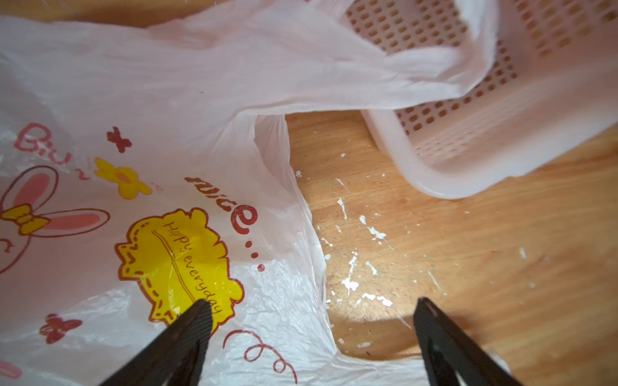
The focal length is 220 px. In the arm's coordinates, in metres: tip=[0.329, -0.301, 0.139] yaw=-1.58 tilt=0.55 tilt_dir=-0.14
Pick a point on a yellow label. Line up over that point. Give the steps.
Yellow label: pixel (177, 264)
Spot straight below the gripper: (303, 253)
Offset right in the picture ≈ -0.103 m
Offset up in the picture ≈ -0.001 m
Picture right, in the arm's axes = (cos(yaw), sin(yaw)) = (cos(-1.58), sin(-1.58)) = (-0.009, -1.000)
Picture up, in the arm's axes = (-sin(yaw), cos(yaw)) = (1.000, -0.009)
Move = offset right * picture right + offset up * picture up = -0.103 * (-0.009, -1.000) + (-0.001) * (1.000, -0.009) = (0.000, 0.103) m
New position = tip + move = (0.329, -0.301) + (0.000, 0.103) = (0.329, -0.198) m
Length of the move = sqrt(0.000^2 + 0.103^2) = 0.103 m
Lined up already (within 0.02 m)? 0.103 >= 0.02, so no
